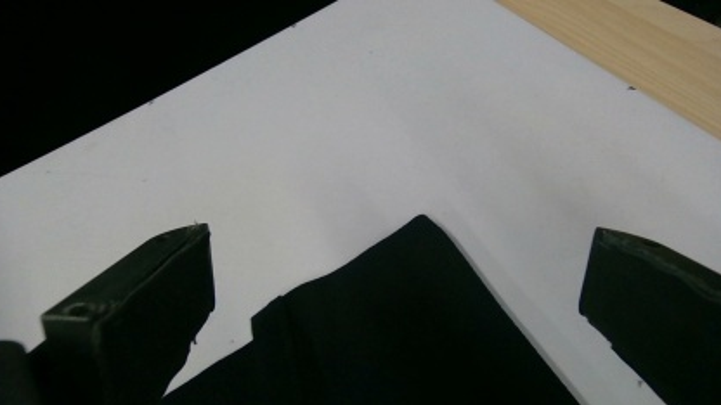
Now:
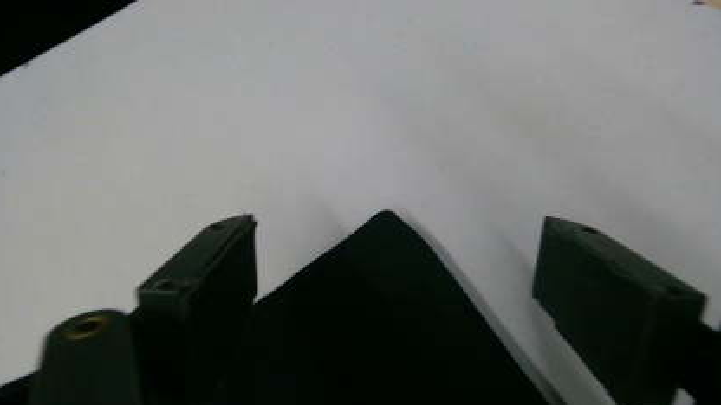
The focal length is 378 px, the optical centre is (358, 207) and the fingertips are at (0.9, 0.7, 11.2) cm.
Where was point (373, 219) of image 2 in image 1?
[411, 222]
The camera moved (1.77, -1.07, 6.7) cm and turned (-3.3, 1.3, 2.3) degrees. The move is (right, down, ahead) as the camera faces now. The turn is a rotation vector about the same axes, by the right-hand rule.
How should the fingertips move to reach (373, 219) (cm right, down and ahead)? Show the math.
In image 1: (411, 222)
Lens distortion: small
Without the rotation = (411, 222) rotated by (3.3, -1.3, -2.3) degrees = (402, 198)
Parallax in x = 402 - 373 = 29 px
Pixels from centre = 402 - 358 = 44 px
Depth = (focal length * move right - pixels from centre * move ahead) / parallax = (378 * 1.77 - 44 * 6.7) / 29 = (669.06 - 294.8) / 29 = 374.26 / 29 = 12.9 cm
Right of the camera = (x - centre x) * depth / focal length = (373 - 358) * 12.9 / 378 = 0.5 cm
Down from the camera = (y - centre y) * depth / focal length = (219 - 207) * 12.9 / 378 = 0.4 cm
From the fingertips = (right, down, depth) - fingertips = (0.5, 0.4, 12.9) - (0.9, 0.7, 11.2) = (-0.4, -0.3, 1.7) cm
If I closed now, would that point be between the fingertips? no
